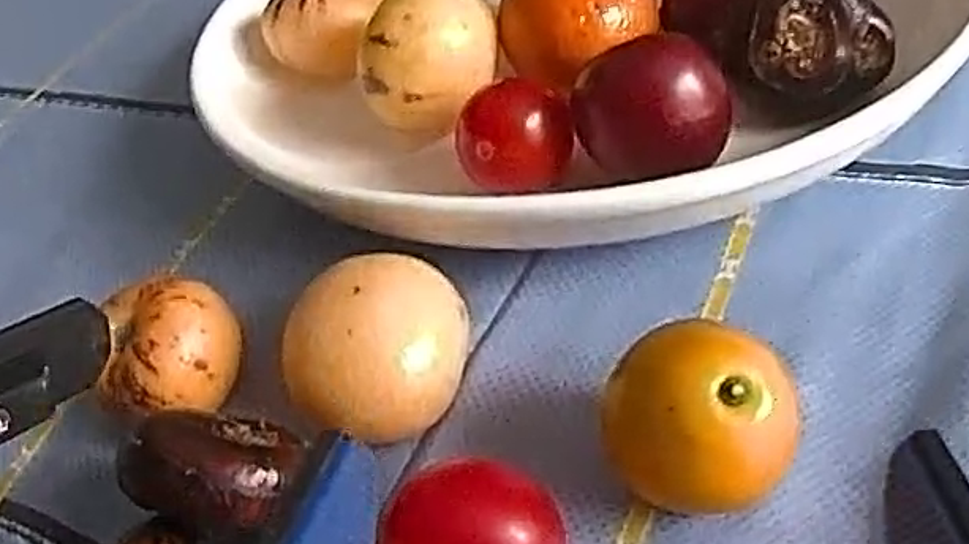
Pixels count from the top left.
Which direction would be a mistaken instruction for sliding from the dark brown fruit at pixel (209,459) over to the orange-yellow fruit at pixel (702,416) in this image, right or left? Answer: left
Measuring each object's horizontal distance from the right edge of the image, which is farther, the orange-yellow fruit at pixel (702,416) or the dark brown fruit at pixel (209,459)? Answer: the dark brown fruit
